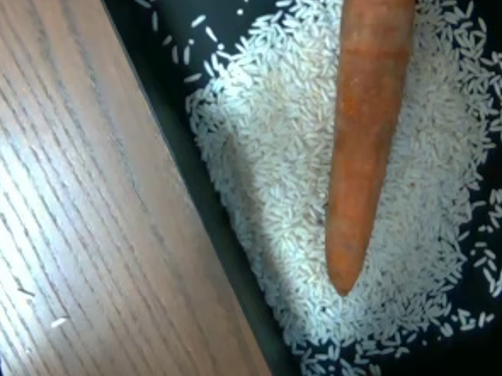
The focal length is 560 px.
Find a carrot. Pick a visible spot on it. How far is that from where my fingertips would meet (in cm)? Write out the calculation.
Where the fingertips would meet: pixel (249, 362), depth ≈ 9.5 cm
Carrot: pixel (380, 2), depth ≈ 20.1 cm
Forward = object depth - fingertip depth = 20.1 - 9.5 = 10.6 cm
Right of the fingertips ≈ 4.7 cm
Down from the fingertips ≈ -9.4 cm
Total distance = √(forward² + right² + down²) = √(10.6² + 4.7² + (-9.4)²) = 14.9 cm
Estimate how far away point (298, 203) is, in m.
0.230
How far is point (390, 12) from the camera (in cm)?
20.1
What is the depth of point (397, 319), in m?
0.244
